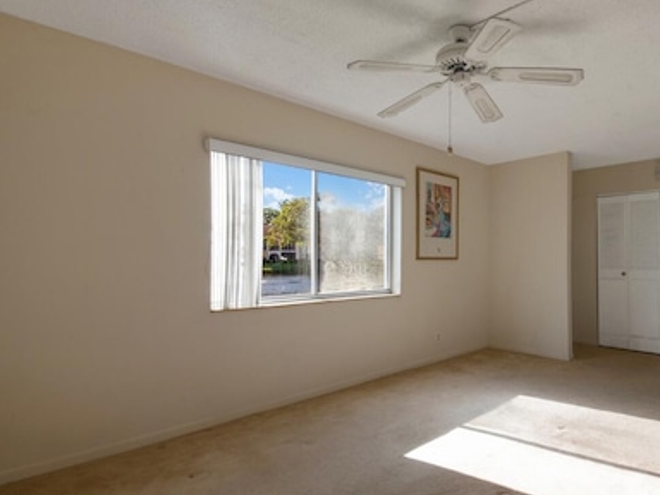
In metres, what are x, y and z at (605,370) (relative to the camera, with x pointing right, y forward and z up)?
(2.93, 4.07, -1.30)

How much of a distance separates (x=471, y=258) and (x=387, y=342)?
175 centimetres

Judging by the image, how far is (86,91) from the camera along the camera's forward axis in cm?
268

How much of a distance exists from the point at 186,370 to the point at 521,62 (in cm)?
300

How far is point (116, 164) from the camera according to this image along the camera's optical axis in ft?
8.99

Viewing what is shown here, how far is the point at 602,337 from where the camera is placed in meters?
5.19

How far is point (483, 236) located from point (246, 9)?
405cm

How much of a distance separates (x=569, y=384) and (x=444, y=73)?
10.1 feet

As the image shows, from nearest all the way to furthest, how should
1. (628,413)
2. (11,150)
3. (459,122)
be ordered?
(11,150), (628,413), (459,122)

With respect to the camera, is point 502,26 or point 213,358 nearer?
point 502,26

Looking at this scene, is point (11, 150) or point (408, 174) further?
point (408, 174)

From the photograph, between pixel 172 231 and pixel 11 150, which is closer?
pixel 11 150

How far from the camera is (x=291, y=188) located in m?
3.66

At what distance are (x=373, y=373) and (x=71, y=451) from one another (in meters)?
2.42

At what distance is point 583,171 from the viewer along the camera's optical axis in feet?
17.9

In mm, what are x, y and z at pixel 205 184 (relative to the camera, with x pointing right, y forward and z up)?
(-834, 3066, 424)

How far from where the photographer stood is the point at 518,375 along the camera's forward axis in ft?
13.1

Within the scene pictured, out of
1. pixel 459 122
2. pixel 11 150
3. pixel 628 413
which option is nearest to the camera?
pixel 11 150

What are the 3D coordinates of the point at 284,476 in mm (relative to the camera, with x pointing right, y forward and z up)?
(-231, 2271, -1254)

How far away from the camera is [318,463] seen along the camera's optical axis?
2.40m

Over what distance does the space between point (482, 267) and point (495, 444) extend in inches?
121

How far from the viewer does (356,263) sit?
4120 mm

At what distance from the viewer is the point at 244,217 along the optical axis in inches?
128
